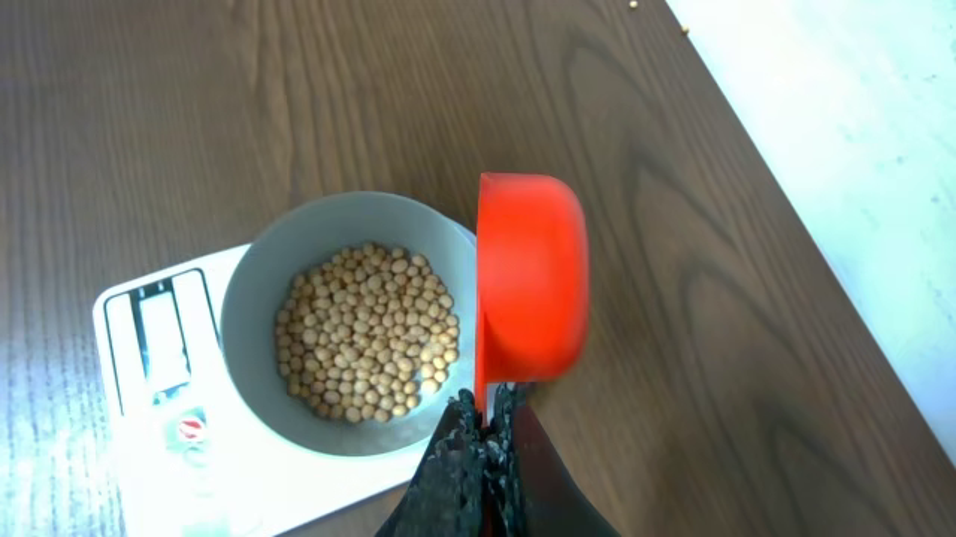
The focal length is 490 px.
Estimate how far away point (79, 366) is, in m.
0.265
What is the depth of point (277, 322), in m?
0.244
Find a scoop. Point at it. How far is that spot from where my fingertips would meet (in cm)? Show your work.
Where the fingertips would meet: pixel (472, 443), depth ≈ 9.5 cm
Scoop: pixel (532, 233), depth ≈ 11.5 cm
Ahead = object depth - fingertip depth = 11.5 - 9.5 = 2.0 cm
Right of the fingertips ≈ 1.4 cm
Down from the fingertips ≈ -4.2 cm
Straight-line distance = √(ahead² + right² + down²) = √(2.0² + 1.4² + (-4.2)²) = 4.9 cm
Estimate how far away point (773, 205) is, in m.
0.366
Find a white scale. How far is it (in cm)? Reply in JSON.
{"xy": [217, 479], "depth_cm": 24.0}
